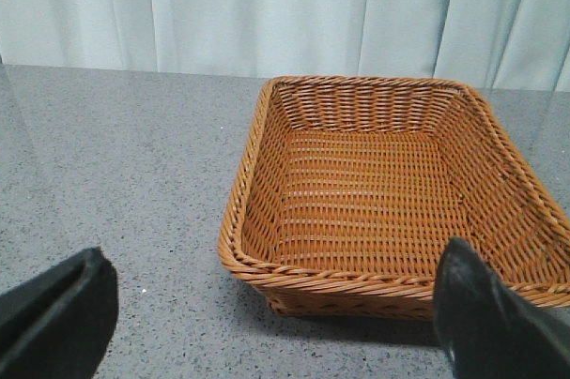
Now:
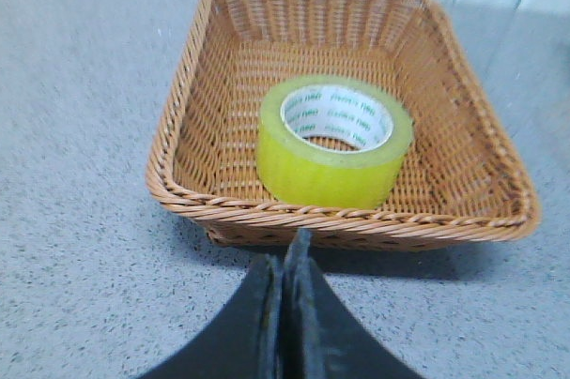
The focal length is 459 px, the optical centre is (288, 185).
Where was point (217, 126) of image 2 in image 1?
[275, 204]
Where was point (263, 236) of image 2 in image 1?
[323, 306]
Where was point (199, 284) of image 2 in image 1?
[264, 354]
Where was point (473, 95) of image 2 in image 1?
[519, 169]
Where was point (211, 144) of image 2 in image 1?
[271, 221]
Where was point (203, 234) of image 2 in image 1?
[266, 304]
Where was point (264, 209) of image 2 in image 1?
[325, 277]
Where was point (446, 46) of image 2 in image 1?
[487, 127]
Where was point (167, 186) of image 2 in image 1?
[237, 256]
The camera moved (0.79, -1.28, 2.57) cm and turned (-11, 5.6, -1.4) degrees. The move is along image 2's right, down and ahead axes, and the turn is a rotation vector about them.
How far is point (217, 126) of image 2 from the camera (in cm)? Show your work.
Match in image 1: (275, 204)
Lens distortion: small
Corrected for the turn = (275, 204) rotated by (11, -5.6, 1.4) degrees = (230, 114)
Disparity in x = 230 − 217 = 13 px
Pixels from centre = 230 − 288 = -58 px
Depth = (focal length × move right − pixels from centre × move ahead) / disparity = (459 × 0.79 − (-58) × 2.57) / 13 = (362.61 − (-149.06)) / 13 = 511.67 / 13 = 39.4 cm
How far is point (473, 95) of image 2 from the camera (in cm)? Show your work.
Match in image 1: (519, 169)
Lens distortion: small
Corrected for the turn = (519, 169) rotated by (11, -5.6, 1.4) degrees = (471, 87)
Disparity in y = 87 − 95 = -8 px, too small to triangulate
Depth ≈ 37.0 cm
